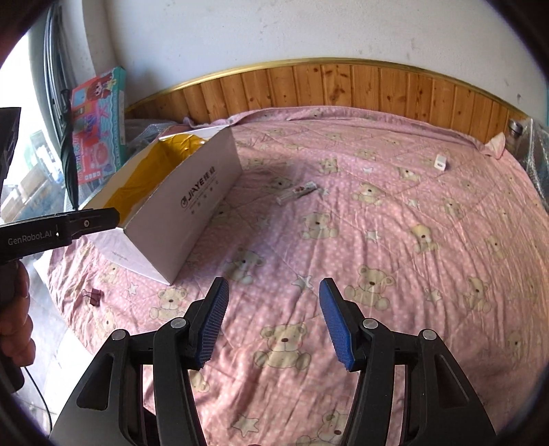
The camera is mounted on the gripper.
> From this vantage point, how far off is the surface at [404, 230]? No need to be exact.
roughly 11 inches
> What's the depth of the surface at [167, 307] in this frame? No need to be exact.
roughly 10 inches
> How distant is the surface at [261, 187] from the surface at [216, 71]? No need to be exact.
roughly 22 inches
